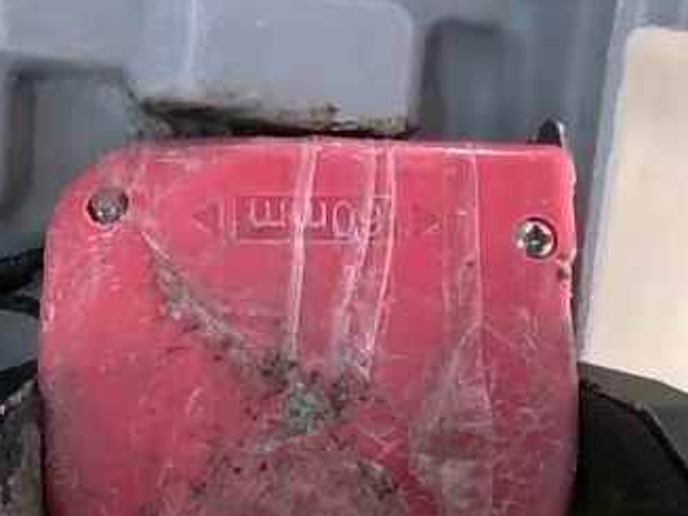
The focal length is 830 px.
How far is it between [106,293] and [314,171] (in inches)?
1.00

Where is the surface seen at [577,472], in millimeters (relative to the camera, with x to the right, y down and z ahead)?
(25, 24, 91)

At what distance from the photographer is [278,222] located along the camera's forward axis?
3.38 inches

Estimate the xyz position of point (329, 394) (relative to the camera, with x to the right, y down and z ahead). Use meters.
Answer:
(-0.002, 0.014, 0.084)

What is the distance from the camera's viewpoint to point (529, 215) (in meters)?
0.092

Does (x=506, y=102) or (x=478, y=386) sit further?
(x=506, y=102)

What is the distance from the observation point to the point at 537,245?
92 millimetres

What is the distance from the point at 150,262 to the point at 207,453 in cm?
2.1

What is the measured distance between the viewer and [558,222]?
0.304ft

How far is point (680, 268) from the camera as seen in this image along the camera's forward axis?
0.137 m

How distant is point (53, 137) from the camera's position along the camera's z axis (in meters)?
0.093

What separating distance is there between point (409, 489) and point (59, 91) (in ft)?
0.195

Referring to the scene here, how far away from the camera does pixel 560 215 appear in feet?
0.304

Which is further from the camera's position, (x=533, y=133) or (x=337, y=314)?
(x=533, y=133)

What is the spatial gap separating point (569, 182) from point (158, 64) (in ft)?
0.153

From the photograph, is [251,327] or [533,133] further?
[533,133]

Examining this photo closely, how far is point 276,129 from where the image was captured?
9.1 cm

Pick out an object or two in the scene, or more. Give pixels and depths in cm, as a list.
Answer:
- tape measure [308, 439]: 8.3 cm
